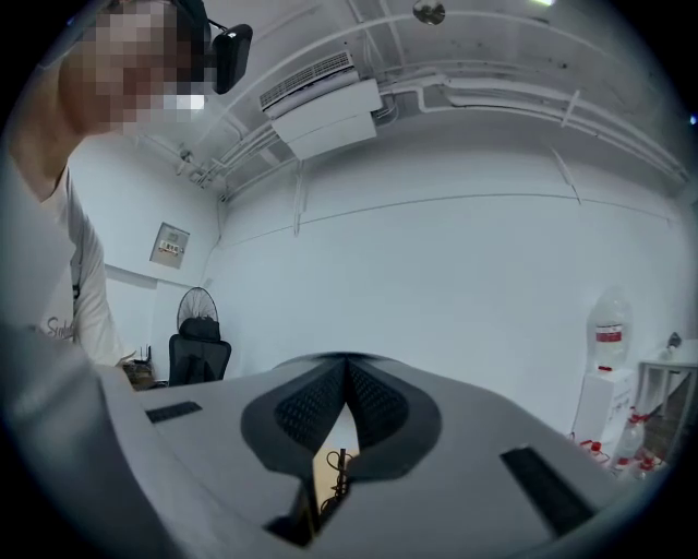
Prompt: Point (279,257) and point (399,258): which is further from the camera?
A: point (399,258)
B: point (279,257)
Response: B

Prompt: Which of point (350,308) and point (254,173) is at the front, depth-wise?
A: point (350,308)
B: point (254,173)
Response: A

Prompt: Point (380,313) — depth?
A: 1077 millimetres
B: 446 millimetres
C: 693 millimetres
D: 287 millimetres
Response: A

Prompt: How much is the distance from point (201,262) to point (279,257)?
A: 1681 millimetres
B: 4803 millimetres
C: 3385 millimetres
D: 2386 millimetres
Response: A

